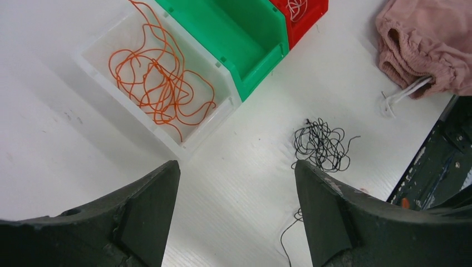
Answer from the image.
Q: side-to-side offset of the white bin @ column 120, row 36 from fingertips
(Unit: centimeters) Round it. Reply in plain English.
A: In the left-right direction, the white bin @ column 120, row 36 is displaced from the claw by 15 centimeters to the left.
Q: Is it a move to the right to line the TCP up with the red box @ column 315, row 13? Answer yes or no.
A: Yes.
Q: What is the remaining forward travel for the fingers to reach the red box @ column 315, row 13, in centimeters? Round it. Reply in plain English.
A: The forward distance from the fingertips along the tool axis to the red box @ column 315, row 13 is 33 centimeters.
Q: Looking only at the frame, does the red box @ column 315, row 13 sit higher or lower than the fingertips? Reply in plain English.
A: In the frame, the red box @ column 315, row 13 appears higher than the fingertips.
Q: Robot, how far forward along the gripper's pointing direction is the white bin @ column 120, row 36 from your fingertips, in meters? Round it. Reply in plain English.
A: The along-axis distance from the fingertips to the white bin @ column 120, row 36 works out to 0.21 meters.
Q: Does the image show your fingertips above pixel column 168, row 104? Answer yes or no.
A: No.
